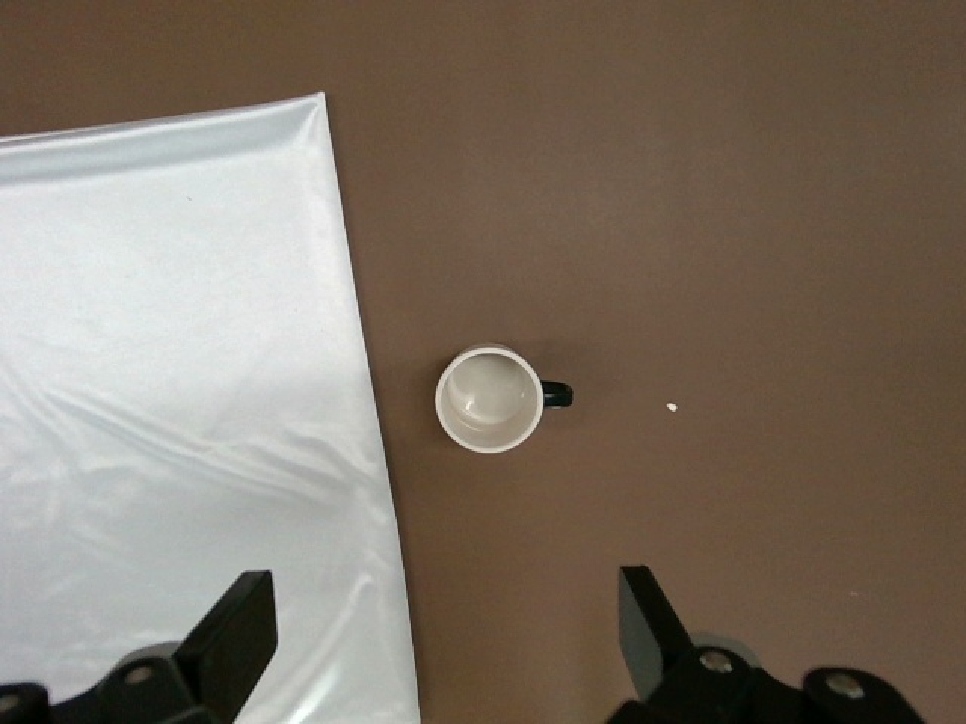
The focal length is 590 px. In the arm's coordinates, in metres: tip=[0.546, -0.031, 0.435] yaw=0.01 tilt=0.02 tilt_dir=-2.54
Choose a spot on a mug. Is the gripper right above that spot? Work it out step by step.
Mug: at (491, 398)
Spot straight below the gripper: (478, 369)
Gap right in the image ≈ 0.013 m
Gap up in the image ≈ -0.030 m
Image right, in the arm's axes = (cos(yaw), sin(yaw)) = (cos(0.01), sin(0.01)) = (1.000, 0.010)
Image up, in the arm's axes = (-sin(yaw), cos(yaw)) = (-0.010, 1.000)
Move = gap right · image right + gap up · image up = 0.013 · (1.000, 0.010) + (-0.030) · (-0.010, 1.000) = (0.013, -0.030) m
New position = tip + move = (0.546, -0.031) + (0.013, -0.030) = (0.559, -0.061) m
Length of the move = √(0.013² + (-0.030)²) = 0.033 m
Lined up (within 0.02 m)? 0.033 ≥ 0.02, so no
